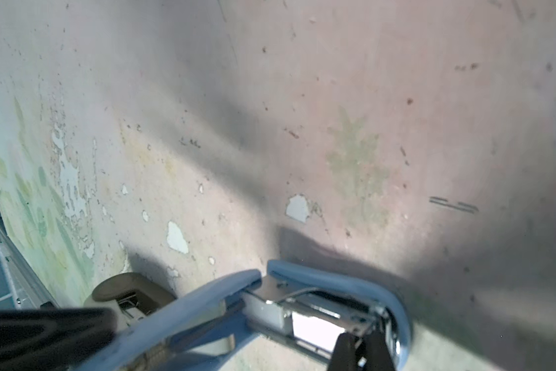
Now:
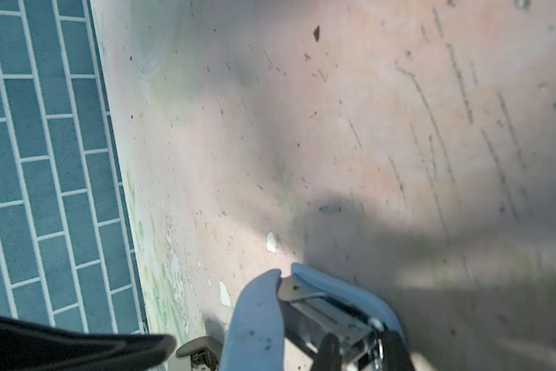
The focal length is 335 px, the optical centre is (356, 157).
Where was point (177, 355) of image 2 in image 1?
[99, 301]
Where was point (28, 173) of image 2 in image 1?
out of view
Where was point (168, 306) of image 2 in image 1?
[49, 218]
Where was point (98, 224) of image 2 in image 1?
out of view
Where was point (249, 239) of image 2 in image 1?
[247, 192]
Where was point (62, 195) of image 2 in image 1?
out of view
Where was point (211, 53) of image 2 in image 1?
out of view
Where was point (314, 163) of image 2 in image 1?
[439, 137]
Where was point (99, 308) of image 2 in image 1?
out of view
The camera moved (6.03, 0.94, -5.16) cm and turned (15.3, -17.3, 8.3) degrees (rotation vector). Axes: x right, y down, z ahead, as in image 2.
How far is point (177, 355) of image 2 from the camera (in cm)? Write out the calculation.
In image 1: (99, 301)
Lens distortion: small, but non-square pixels can throw off triangulation
Depth by eye ≈ 25.6 cm
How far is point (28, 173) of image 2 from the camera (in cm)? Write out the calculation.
In image 1: out of view, so can't triangulate
Depth by eye ≈ 55.2 cm
